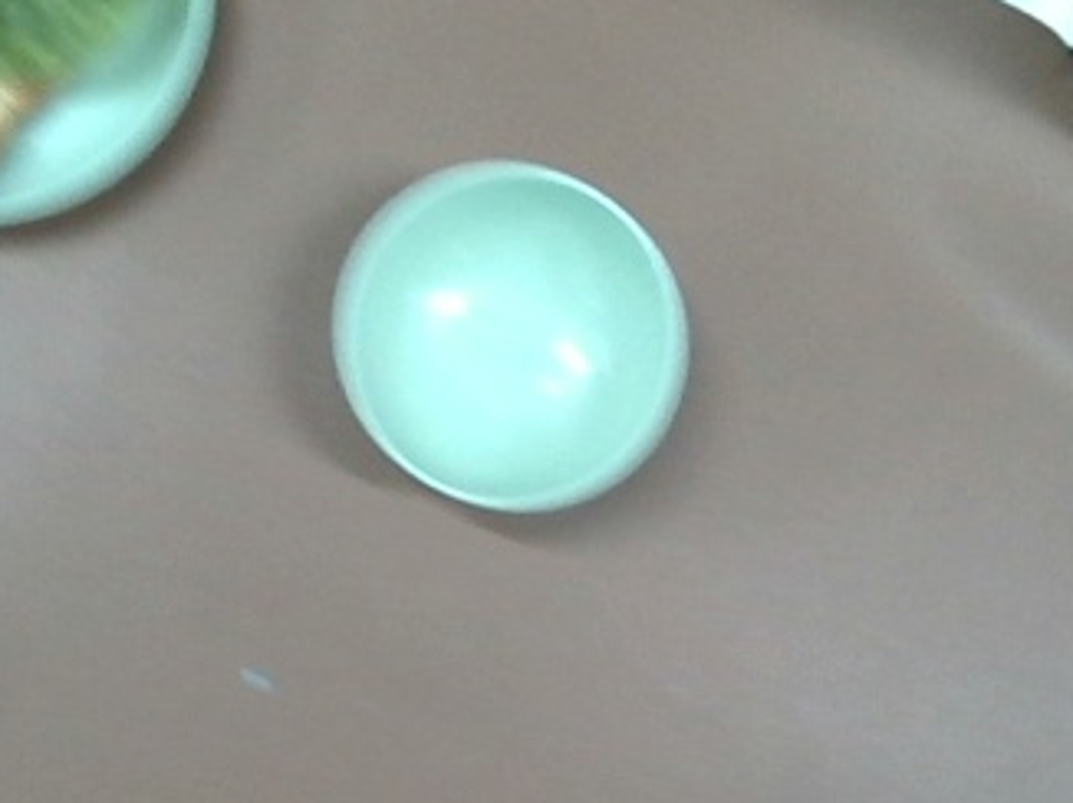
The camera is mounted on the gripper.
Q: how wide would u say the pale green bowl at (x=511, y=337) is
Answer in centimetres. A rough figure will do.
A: 14 cm
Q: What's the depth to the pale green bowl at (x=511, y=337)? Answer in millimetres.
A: 537 mm
